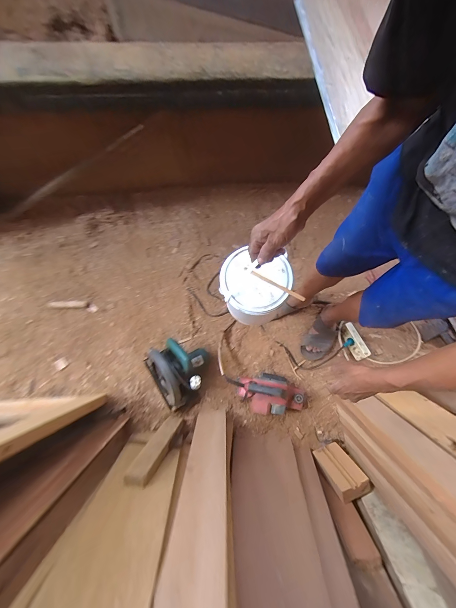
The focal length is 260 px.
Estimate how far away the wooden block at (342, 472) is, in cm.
95.2
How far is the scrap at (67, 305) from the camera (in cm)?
118.8
